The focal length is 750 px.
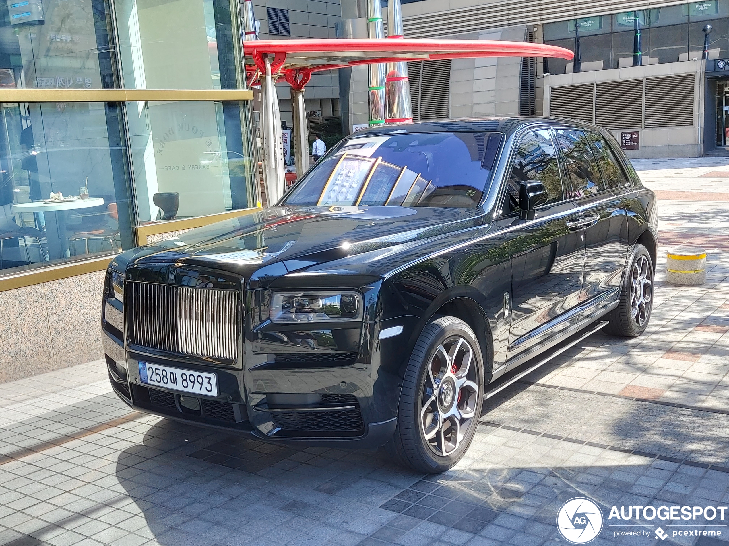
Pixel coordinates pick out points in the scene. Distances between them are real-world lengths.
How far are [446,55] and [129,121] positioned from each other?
810cm

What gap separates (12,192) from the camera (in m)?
6.62

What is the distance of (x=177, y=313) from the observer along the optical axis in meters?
3.80

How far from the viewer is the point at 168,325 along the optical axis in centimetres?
385

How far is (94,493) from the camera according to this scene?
13.2ft

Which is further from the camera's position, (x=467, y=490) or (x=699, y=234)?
(x=699, y=234)

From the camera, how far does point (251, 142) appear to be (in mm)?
8945

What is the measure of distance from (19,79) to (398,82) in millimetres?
10873

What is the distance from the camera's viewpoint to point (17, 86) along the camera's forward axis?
259 inches

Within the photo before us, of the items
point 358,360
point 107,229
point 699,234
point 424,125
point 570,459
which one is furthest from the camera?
point 699,234

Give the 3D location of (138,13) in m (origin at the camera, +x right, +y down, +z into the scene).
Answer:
(-2.39, -2.76, 7.97)

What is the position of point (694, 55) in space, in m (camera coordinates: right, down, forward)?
(14.77, -9.73, 33.62)

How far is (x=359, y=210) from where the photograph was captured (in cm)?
470

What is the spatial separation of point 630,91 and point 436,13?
40.9ft

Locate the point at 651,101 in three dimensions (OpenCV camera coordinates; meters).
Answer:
(13.11, -7.84, 34.41)

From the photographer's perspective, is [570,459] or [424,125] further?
[424,125]

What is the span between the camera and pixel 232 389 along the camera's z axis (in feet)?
11.8

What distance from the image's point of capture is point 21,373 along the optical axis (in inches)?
248

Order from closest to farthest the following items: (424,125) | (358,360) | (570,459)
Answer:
1. (358,360)
2. (570,459)
3. (424,125)

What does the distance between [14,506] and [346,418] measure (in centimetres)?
184

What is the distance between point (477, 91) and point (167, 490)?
36.8m

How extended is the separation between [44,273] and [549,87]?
3472 centimetres

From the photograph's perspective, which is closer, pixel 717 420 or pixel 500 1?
pixel 717 420
